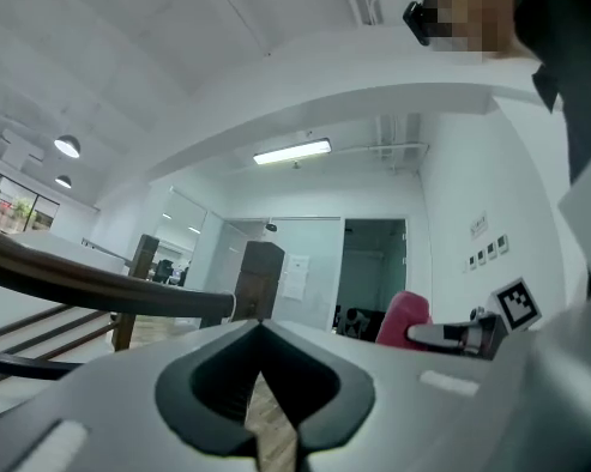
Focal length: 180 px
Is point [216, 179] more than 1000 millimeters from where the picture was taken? yes
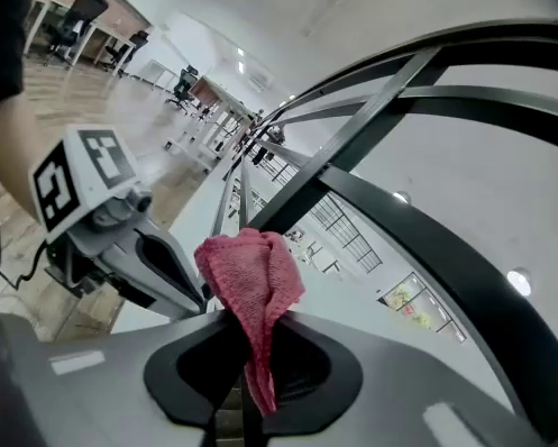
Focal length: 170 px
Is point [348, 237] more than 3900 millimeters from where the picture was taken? yes
